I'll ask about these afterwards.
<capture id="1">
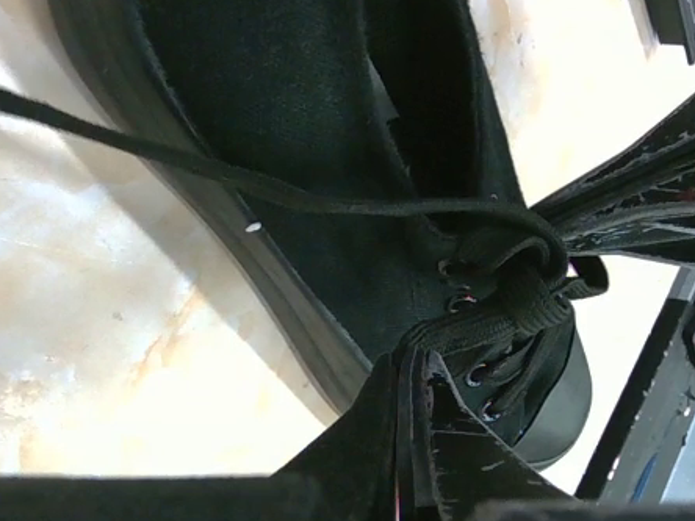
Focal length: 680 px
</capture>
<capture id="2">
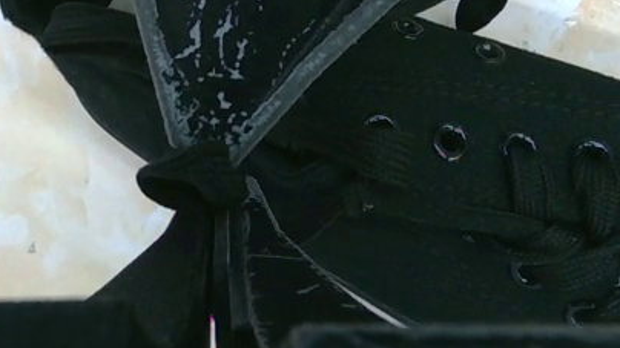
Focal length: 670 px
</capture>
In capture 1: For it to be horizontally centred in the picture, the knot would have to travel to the left.
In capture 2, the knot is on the left.
